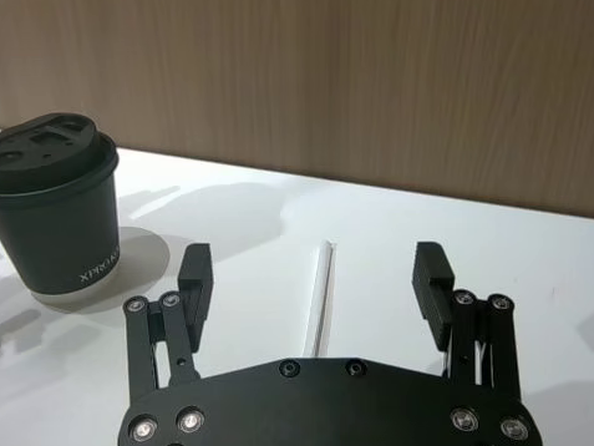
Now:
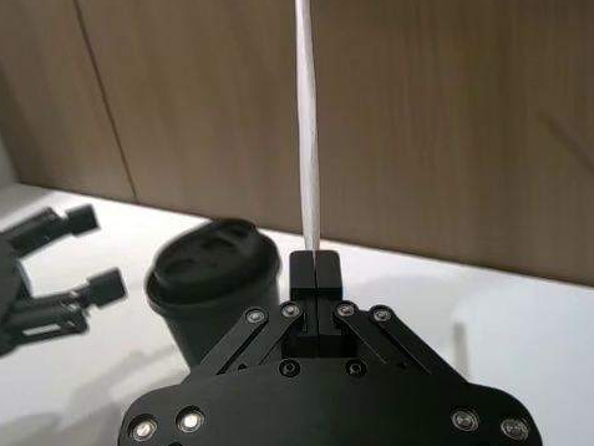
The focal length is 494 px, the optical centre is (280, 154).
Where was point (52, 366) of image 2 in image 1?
out of view
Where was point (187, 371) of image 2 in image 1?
[12, 278]
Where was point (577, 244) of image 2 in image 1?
[382, 152]
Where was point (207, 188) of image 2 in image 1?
[32, 100]
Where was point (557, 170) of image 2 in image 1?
[372, 85]
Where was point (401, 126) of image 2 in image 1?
[241, 39]
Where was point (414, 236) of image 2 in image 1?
[247, 148]
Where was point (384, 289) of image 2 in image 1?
[217, 196]
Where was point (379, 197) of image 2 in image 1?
[216, 110]
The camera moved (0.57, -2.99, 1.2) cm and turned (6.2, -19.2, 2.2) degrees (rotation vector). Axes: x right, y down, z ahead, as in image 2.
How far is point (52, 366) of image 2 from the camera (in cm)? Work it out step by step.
Same point in image 1: out of view, so can't triangulate
Depth by eye ≈ 39.7 cm
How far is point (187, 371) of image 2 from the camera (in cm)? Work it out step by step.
Same point in image 1: (12, 278)
Lens distortion: small
Without the rotation = (12, 278) rotated by (-6.2, 19.2, -2.2) degrees = (200, 326)
Parallax in y = 326 − 371 = -45 px
Pixels from centre = 326 − 154 = 172 px
Depth = (focal length × move down − pixels from centre × move ahead) ÷ parallax = (494 × (-2.99) − 172 × 1.2) ÷ (-45) = (-1477.06 − 206.4) ÷ (-45) = -1683.46 ÷ (-45) = 37.4 cm
